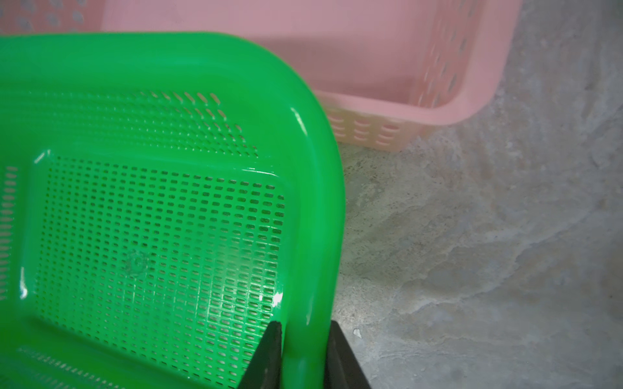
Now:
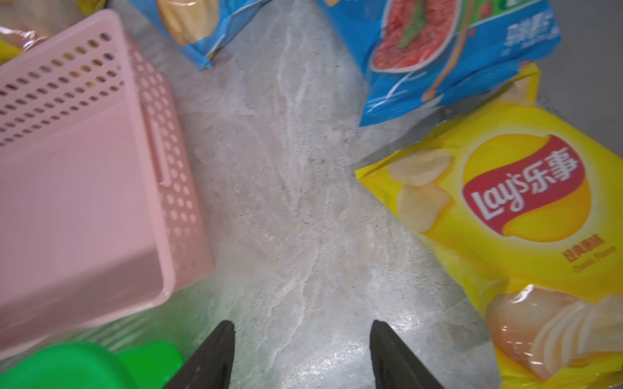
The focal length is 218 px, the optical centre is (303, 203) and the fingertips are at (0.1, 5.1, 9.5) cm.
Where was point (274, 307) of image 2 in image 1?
[459, 248]
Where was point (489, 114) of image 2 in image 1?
out of view
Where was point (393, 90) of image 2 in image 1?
out of view
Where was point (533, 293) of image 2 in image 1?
out of view
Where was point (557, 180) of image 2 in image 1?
out of view
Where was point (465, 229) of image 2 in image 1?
out of view
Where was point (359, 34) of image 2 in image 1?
out of view
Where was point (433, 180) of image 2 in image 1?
out of view
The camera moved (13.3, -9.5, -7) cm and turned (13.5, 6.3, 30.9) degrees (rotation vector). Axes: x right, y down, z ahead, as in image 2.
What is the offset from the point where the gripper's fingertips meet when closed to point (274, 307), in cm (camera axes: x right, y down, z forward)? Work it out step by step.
Match in image 1: (459, 248)
Lens distortion: small
Without the rotation = (459, 248) rotated by (-13.5, -6.3, -30.9) degrees = (444, 217)
Parallax in x = 444 - 274 = 170 px
Pixels from centre = 444 - 303 = 141 px
Depth = (focal length * move right - pixels from centre * move ahead) / parallax = (218 * 13.3 - 141 * (-7)) / 170 = (2899.4 - (-987)) / 170 = 3886.4 / 170 = 22.9 cm
Right of the camera ~ -3.0 cm
Down from the camera ~ 10.2 cm
From the fingertips = (right, down, depth) - fingertips = (-3.0, 10.2, 22.9) - (0.1, 5.1, 9.5) = (-3.1, 5.1, 13.4) cm
Between the fingers? no
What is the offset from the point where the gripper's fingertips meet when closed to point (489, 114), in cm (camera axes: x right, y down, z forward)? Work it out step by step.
Match in image 1: out of view, so can't triangulate
Depth ~ 17.1 cm
Right of the camera ~ 14.7 cm
Down from the camera ~ -6.6 cm
From the fingertips = (right, down, depth) - fingertips = (14.7, -6.6, 17.1) - (0.1, 5.1, 9.5) = (14.6, -11.7, 7.6) cm
Between the fingers? no
